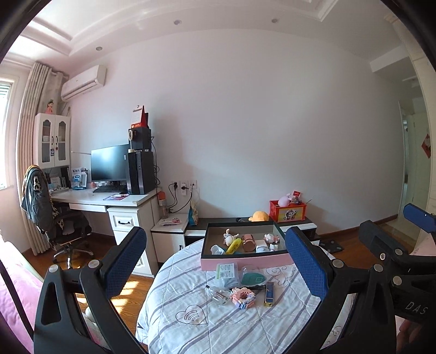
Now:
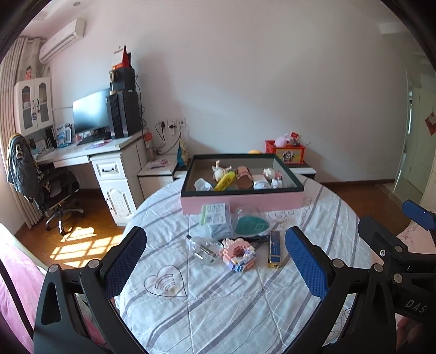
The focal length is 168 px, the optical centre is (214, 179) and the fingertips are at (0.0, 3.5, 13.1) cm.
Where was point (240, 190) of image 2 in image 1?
[245, 253]
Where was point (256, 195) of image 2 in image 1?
[257, 257]
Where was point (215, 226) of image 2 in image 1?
[227, 279]
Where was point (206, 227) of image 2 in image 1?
[220, 280]
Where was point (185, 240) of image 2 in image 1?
[204, 289]
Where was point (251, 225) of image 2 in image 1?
[252, 278]
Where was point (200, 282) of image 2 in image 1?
[217, 315]
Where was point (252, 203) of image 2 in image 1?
[254, 263]
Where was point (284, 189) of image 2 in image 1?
[279, 251]
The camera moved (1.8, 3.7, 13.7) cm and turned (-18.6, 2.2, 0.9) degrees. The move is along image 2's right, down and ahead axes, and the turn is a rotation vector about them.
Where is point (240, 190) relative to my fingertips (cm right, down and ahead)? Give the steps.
Same point in image 1: (245, 253)
Lens distortion: small
With the camera's turn undone = (245, 253) rotated by (18.6, -2.2, -0.9) degrees = (237, 194)
Disparity in y = 194 - 190 = 4 px, too small to triangulate
Estimated depth ≈ 34.7 cm
Right of the camera = (x - centre x) * depth / focal length = (240 - 214) * 34.7 / 168 = 5.4 cm
Down from the camera = (y - centre y) * depth / focal length = (190 - 179) * 34.7 / 168 = 2.3 cm
Offset = (right, down, depth) - fingertips = (5.4, 2.3, 34.7) - (0.0, 3.5, 13.1) = (5.4, -1.2, 21.6) cm
Would the fingertips close on that exact spot? no
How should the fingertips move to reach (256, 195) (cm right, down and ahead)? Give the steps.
Same point in image 1: (257, 257)
Lens distortion: too large to triangulate
Estimated depth ≈ 35.0 cm
Right of the camera ≈ 9.0 cm
Down from the camera ≈ 3.3 cm
Offset = (right, down, depth) - fingertips = (9.0, 3.3, 35.0) - (0.0, 3.5, 13.1) = (9.0, -0.2, 21.9) cm
Would the fingertips close on that exact spot? no
